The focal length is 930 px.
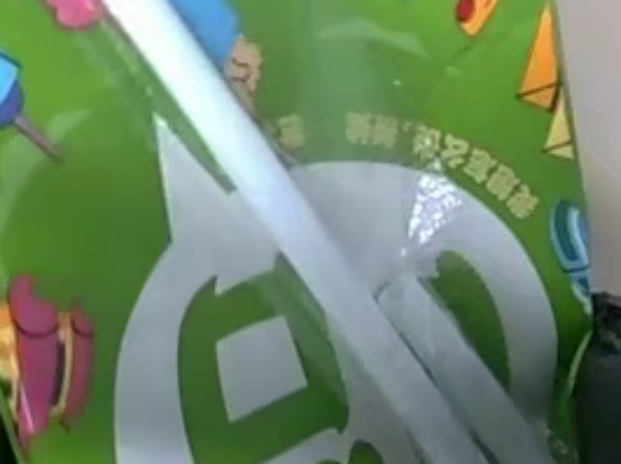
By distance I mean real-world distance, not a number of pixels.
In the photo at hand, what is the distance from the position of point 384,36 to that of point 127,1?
0.024 meters

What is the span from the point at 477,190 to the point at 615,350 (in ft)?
0.065

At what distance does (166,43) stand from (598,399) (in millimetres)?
51

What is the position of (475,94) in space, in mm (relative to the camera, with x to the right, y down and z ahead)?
(15, -13, 86)

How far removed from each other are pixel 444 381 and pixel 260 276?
0.069ft

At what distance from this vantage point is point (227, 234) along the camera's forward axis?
0.072 metres

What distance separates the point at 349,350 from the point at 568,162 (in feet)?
0.101

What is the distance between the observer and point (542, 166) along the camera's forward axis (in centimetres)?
9.0

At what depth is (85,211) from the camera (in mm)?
66

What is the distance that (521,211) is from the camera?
8.8 cm

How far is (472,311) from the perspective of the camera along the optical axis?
0.085 m

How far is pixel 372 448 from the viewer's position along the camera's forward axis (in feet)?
0.259

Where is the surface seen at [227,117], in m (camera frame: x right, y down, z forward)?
(-0.007, -0.009, 0.072)

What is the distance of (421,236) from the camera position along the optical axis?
0.083 metres

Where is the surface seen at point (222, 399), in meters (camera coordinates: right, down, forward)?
(-0.007, 0.013, 0.073)

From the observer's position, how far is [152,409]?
0.070 meters

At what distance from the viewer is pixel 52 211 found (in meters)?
0.065

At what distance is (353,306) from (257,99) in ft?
0.062
